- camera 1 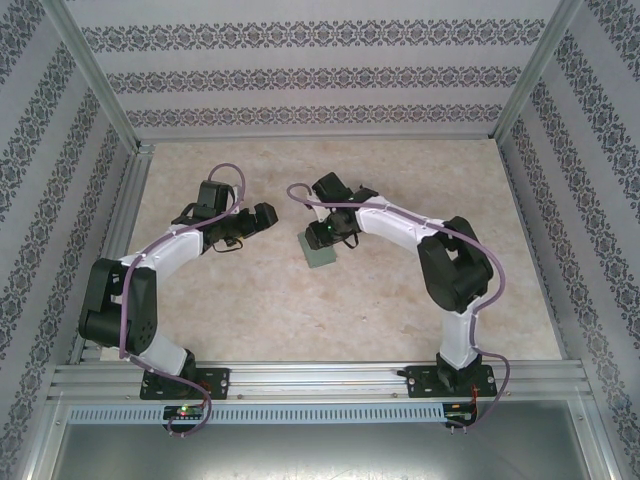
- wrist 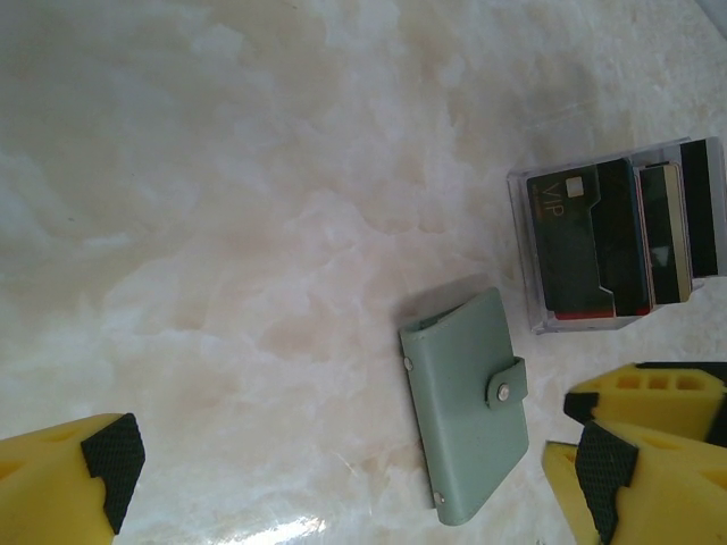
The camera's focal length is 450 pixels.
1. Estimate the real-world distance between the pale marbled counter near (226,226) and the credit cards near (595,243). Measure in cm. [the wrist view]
21.3 cm
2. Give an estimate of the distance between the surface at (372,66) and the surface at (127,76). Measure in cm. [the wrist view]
11.1 cm
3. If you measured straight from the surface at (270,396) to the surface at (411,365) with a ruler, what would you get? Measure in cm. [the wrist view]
7.0 cm
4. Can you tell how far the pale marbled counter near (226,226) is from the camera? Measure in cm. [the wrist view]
17.1 cm
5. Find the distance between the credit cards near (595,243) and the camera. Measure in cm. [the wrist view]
26.3 cm
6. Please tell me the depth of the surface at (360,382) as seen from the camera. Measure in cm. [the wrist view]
20.8 cm
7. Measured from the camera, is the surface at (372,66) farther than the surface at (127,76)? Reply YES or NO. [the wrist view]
YES
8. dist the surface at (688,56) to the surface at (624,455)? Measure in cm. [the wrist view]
56.7 cm
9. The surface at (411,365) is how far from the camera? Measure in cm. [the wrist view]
21.5 cm
